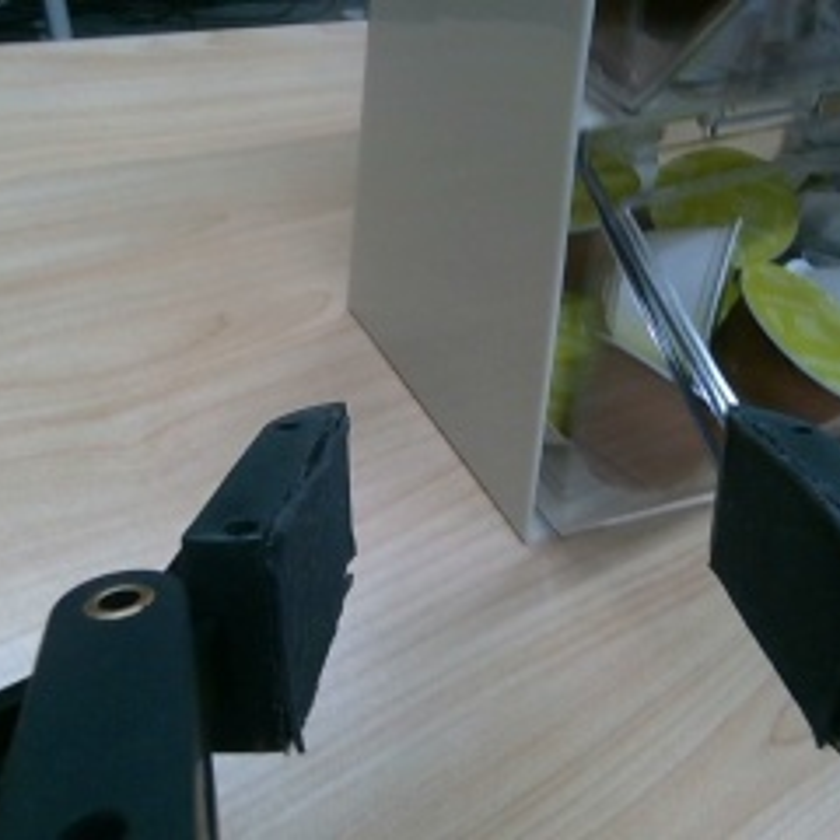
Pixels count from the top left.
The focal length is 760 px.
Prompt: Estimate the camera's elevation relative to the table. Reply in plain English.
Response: The lens's height over the table is 0.206 m.

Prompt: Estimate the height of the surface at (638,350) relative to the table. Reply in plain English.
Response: Measured up from the table, the surface at (638,350) is at 0.076 m.

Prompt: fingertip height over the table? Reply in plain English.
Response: The tool tip's height over the table is 0.120 m.

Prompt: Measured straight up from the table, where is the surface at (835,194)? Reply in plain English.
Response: Measured up from the table, the surface at (835,194) is at 0.077 m.

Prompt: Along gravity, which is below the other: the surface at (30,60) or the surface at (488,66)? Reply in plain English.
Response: The one that's lower is the surface at (30,60).

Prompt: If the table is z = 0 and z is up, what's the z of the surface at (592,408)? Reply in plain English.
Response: The surface at (592,408) is 0.052 m above the table.

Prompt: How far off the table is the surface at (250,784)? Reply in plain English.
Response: Relative to the table, the height of the surface at (250,784) is 0.000 m.

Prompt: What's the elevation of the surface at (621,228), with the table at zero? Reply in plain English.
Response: Relative to the table, the height of the surface at (621,228) is 0.111 m.

